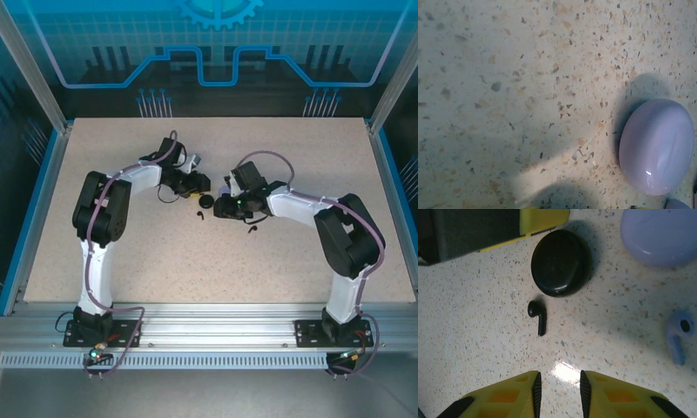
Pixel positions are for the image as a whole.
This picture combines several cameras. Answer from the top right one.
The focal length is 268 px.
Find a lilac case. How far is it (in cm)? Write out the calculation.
Location: (656, 145)
Opposite edges: (644, 192), (668, 99)
Size in pixels = √((668 − 644)² + (192 − 99)²) = 96 px
True size ≈ 4.6 cm
Distance from the camera = focal length × true size ÷ size in pixels = 268 × 4.6 ÷ 96 = 12.8 cm
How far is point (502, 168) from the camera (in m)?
0.09
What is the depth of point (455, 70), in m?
0.08
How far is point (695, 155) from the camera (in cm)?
19.1
